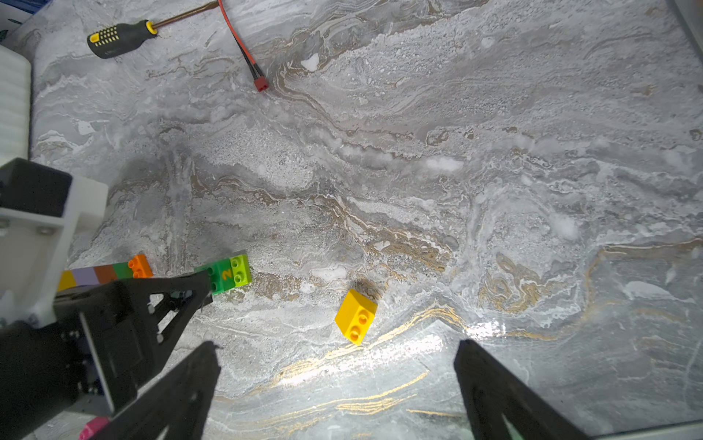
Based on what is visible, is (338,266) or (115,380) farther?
(338,266)

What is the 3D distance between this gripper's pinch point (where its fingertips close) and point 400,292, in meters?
0.164

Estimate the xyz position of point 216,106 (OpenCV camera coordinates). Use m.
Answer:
(-0.156, -0.128, 0.310)

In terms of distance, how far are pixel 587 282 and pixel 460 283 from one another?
0.330 feet

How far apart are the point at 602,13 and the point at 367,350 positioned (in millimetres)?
357

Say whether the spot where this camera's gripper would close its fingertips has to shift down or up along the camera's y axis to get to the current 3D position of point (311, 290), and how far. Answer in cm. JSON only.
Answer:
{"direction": "down", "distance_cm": 2.5}

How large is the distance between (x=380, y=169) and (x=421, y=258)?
0.094 m

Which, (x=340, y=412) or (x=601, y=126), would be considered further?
(x=340, y=412)

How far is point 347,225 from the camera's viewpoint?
26.2cm

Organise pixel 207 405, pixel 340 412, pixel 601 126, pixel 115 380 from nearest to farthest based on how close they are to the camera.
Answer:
pixel 207 405 → pixel 115 380 → pixel 601 126 → pixel 340 412

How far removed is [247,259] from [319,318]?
0.345 ft

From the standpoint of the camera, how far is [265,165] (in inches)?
11.41

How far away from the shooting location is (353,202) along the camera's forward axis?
0.262 meters

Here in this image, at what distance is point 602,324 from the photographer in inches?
8.10

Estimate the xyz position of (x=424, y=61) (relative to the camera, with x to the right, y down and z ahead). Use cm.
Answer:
(8.5, -14.6, 25.1)

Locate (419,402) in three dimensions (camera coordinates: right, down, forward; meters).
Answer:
(0.076, 0.168, 0.237)

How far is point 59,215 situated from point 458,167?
0.319 metres

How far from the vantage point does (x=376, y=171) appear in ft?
0.845

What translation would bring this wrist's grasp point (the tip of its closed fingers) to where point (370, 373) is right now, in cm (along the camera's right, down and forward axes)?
(3.0, 9.9, 15.5)

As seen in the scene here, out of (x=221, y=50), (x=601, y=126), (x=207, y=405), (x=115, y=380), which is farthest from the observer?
(x=221, y=50)

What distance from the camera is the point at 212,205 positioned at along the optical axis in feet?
0.999

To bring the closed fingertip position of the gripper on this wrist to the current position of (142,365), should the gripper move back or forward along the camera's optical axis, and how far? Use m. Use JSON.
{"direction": "forward", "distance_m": 0.076}

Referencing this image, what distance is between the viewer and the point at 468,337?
0.230 meters

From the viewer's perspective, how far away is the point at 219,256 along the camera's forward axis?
0.982ft

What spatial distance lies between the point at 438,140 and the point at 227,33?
0.951 feet

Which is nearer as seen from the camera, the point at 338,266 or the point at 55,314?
the point at 55,314

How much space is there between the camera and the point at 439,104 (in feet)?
0.805
